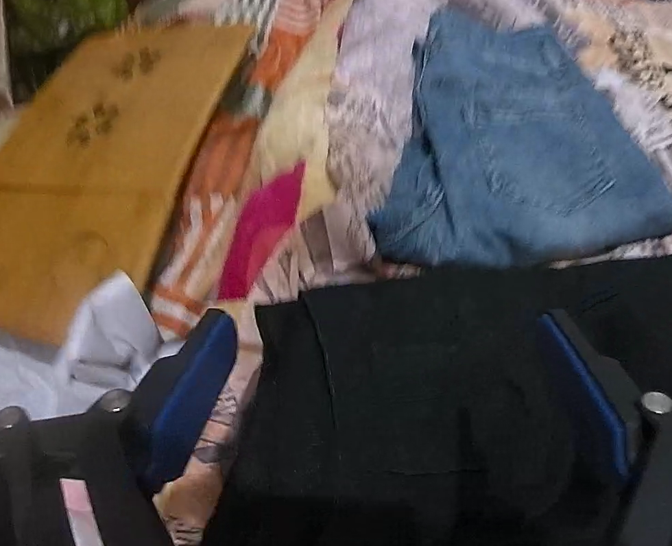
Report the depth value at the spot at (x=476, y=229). Approximately 11.0 inches
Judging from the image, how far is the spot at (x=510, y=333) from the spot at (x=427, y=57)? Approximately 11.8 inches
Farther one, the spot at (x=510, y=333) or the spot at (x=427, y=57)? The spot at (x=427, y=57)
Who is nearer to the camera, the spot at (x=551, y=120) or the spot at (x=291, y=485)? The spot at (x=291, y=485)
